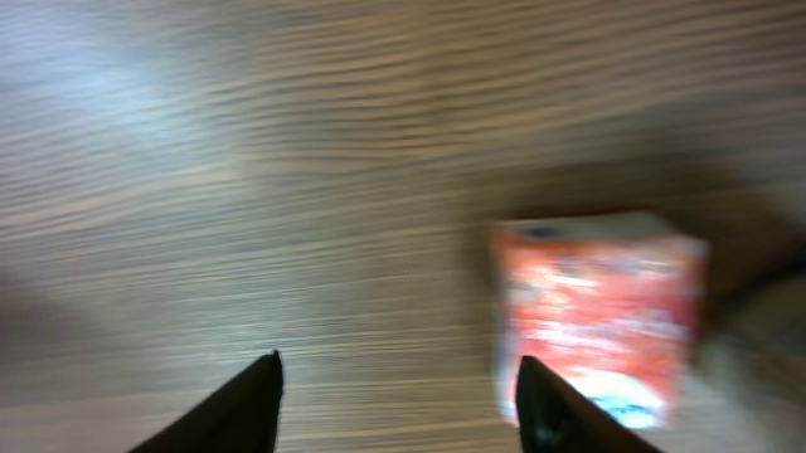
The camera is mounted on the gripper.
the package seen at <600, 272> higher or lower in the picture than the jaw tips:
Higher
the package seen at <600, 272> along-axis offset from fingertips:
0.040 meters
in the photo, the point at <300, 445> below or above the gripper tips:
Below
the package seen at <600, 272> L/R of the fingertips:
Right
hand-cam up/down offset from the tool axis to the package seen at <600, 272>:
Up 0.004 meters
